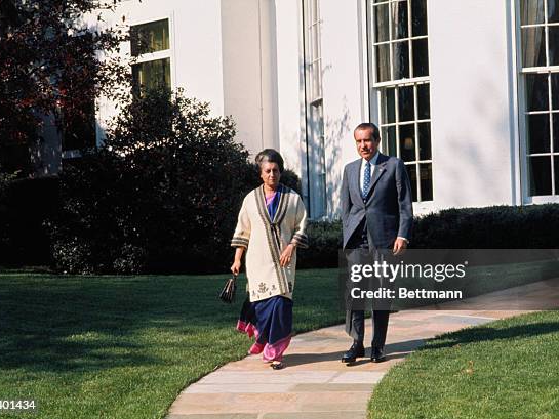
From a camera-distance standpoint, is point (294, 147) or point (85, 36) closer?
point (85, 36)

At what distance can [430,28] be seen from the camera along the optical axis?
1626 centimetres

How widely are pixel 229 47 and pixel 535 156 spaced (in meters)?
7.58

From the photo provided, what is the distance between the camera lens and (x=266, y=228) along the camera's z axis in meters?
8.01

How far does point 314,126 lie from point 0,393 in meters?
12.4

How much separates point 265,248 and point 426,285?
3.08 metres

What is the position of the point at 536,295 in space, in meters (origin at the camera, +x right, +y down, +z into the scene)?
(2.72, 0.91, 10.99)

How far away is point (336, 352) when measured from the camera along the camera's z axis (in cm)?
851

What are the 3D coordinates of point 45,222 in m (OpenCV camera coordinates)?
(-4.04, 0.23, 17.98)

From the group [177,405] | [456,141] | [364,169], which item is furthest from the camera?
[456,141]

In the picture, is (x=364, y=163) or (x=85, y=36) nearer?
(x=364, y=163)

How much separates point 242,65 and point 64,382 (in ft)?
46.5

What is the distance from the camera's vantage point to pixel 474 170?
15883 mm

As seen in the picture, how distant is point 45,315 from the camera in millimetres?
10787

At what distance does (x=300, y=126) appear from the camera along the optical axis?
19.4 m

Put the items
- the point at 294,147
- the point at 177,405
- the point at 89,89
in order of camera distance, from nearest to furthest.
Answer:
the point at 177,405, the point at 89,89, the point at 294,147

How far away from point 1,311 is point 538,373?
612 centimetres

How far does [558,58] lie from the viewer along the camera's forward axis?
50.9 ft

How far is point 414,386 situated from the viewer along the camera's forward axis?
685cm

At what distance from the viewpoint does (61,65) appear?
13.5 metres

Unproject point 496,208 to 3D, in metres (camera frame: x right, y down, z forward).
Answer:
(3.14, -0.01, 14.99)

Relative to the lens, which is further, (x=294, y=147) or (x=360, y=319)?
(x=294, y=147)

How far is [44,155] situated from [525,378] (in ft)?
61.5
